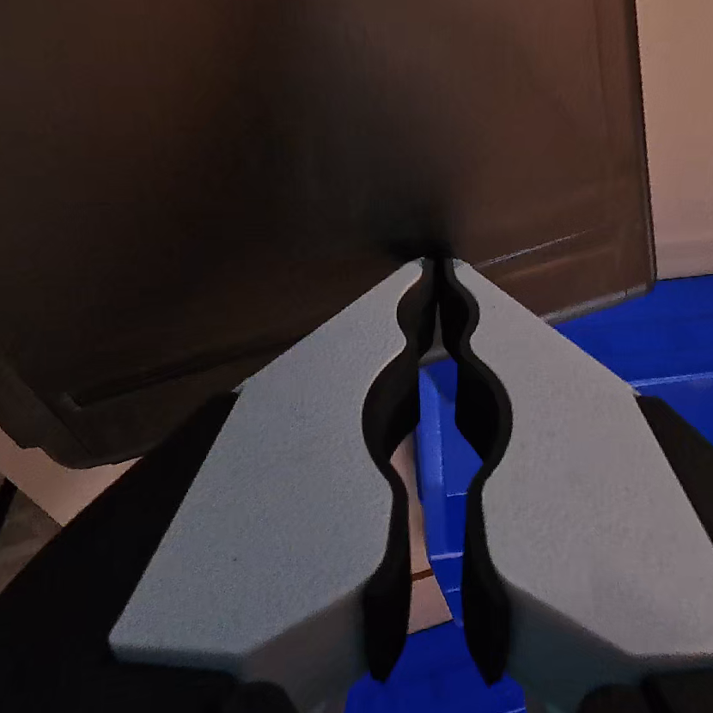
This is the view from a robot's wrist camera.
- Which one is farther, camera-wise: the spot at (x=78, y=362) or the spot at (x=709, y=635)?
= spot at (x=78, y=362)
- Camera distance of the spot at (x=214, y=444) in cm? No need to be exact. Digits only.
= 9
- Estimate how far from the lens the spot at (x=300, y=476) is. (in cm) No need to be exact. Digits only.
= 8
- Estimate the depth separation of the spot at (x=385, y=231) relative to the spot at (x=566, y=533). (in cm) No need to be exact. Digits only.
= 7
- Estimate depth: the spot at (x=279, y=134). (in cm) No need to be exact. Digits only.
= 13
